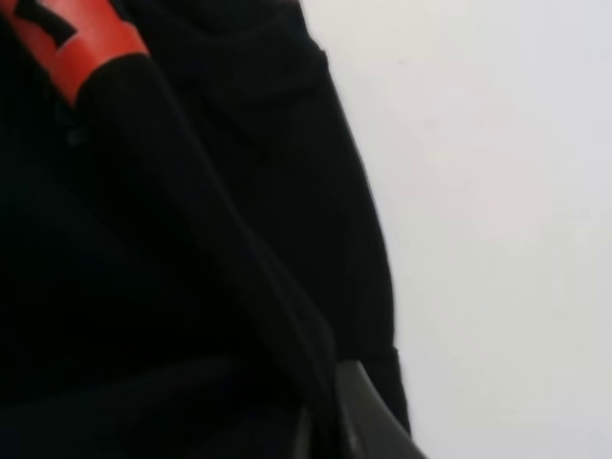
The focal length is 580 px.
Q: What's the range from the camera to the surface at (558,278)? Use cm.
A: about 24.1 centimetres
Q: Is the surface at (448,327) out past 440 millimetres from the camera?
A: no
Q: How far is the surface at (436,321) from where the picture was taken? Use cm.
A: about 23.2 centimetres
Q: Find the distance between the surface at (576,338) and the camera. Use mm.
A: about 241 millimetres
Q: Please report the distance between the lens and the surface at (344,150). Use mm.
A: about 221 millimetres
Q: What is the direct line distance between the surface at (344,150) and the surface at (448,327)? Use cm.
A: about 8.2 centimetres
